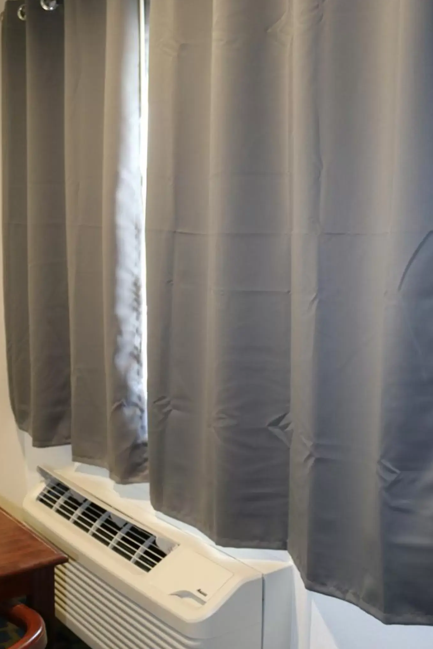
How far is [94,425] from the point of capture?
7.74 ft

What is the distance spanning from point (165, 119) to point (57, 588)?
57.8 inches

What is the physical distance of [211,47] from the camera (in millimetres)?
1811

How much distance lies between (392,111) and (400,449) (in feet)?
2.12

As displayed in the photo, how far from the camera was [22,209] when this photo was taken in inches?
108

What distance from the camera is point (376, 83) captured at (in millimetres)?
1459

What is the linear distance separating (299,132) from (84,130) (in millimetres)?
968

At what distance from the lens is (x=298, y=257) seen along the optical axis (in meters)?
1.56

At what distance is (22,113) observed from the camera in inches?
106

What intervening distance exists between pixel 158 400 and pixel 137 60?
0.95m

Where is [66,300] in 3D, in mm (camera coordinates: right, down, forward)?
(-511, -81, 2551)

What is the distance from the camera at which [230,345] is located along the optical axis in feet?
5.68

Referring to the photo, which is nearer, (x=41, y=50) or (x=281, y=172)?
(x=281, y=172)

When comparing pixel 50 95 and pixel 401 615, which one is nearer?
pixel 401 615

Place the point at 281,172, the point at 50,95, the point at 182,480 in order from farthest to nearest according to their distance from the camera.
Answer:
the point at 50,95 > the point at 182,480 > the point at 281,172

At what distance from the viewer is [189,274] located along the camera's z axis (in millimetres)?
1914

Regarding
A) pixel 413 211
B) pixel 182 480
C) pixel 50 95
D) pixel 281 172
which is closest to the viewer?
pixel 413 211

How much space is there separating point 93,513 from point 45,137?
4.07 ft

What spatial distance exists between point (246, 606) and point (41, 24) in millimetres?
1939

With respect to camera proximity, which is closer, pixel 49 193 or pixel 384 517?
pixel 384 517

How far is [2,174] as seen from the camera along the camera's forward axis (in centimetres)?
285

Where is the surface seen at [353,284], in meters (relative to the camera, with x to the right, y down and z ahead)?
(0.28, -0.08, 1.51)

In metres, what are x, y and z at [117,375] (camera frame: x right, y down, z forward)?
(-0.29, 0.15, 2.17)
